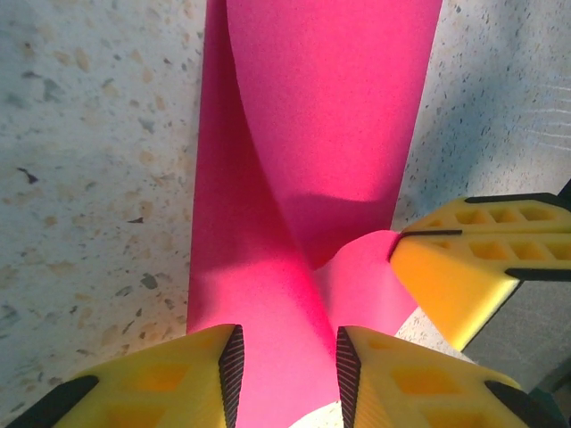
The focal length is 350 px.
What is the range offset of the point at (x=282, y=221) behind the point at (x=77, y=279)? Tell me briefly.
Approximately 4 centimeters.
What's the z-distance of the point at (x=209, y=53) from the camera? Tell me briefly.
7 centimeters.
how about the point at (x=279, y=185), is it farther than 21 centimeters from the camera
Yes or no?
No.
Let me know the depth of the point at (x=455, y=104). Tell me briefly.
Close to 16 centimeters.
